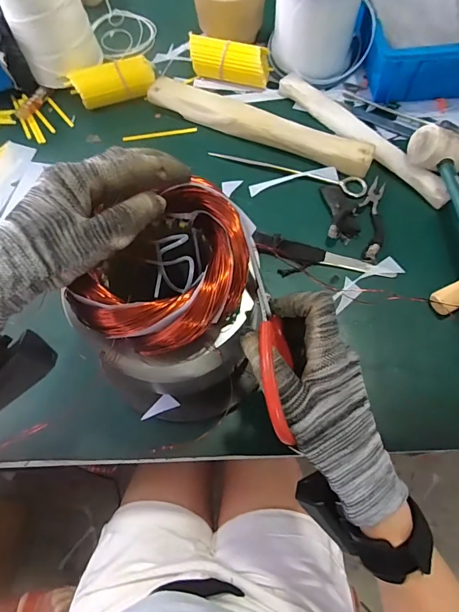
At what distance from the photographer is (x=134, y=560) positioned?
0.493 m

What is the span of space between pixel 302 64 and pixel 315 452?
1.855ft

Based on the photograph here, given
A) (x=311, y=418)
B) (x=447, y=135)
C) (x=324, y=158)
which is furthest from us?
(x=324, y=158)

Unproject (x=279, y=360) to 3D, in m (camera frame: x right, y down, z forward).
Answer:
(0.034, 0.037, 0.266)

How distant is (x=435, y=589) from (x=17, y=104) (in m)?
0.763

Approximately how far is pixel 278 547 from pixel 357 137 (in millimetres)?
547

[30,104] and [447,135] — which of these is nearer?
[447,135]

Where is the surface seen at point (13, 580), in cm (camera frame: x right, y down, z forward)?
(-50.1, 63.6, 90.5)

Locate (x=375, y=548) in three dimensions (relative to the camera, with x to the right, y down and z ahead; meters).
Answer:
(0.100, 0.166, 0.267)

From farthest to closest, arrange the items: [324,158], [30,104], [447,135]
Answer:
[30,104] > [324,158] > [447,135]

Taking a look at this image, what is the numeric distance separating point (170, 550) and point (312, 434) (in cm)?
35.3

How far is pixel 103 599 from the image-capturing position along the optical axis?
1.554 feet

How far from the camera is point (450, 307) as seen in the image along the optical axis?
1.407 ft

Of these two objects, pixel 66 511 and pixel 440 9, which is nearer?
pixel 440 9

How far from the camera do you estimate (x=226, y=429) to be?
0.399 metres

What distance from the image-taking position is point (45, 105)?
59.7 cm

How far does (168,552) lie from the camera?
495 millimetres

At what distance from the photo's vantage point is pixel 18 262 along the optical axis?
227 millimetres

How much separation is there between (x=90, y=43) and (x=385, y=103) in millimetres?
448

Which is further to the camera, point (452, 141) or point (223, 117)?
point (223, 117)

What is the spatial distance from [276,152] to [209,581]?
0.560 metres

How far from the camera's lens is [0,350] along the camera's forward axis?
0.273 metres

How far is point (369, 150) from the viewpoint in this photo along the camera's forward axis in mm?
510
